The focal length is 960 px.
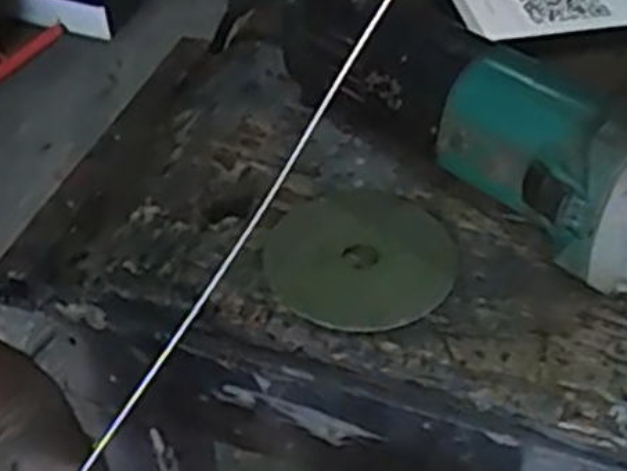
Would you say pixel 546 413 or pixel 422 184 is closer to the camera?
pixel 546 413

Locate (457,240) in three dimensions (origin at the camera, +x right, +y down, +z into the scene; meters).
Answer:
(0.064, 0.002, 0.427)

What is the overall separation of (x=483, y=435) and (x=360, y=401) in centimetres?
5.2

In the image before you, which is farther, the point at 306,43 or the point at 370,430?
the point at 306,43

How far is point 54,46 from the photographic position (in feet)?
5.480

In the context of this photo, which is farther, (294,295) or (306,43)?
(306,43)

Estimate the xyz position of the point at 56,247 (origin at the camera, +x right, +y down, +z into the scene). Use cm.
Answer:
(-11.5, 0.5, 43.5)

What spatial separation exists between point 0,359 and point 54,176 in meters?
1.287

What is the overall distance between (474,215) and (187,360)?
0.143 m

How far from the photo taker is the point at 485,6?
53.6 cm

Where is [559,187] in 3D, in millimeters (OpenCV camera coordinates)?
(99, -19, 383)

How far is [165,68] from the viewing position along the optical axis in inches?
20.64

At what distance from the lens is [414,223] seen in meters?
0.432

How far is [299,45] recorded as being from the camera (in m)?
0.459

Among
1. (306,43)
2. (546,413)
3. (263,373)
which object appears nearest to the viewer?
(546,413)

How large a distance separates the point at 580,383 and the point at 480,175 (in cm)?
9.7

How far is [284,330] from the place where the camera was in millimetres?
395

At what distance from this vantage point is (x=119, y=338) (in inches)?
16.73

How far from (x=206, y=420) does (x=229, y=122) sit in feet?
0.473

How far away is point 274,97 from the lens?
0.496 meters

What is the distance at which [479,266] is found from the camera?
414mm

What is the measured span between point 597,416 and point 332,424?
0.367 ft

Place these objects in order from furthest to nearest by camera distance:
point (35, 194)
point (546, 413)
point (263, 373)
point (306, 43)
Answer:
point (35, 194) → point (306, 43) → point (263, 373) → point (546, 413)
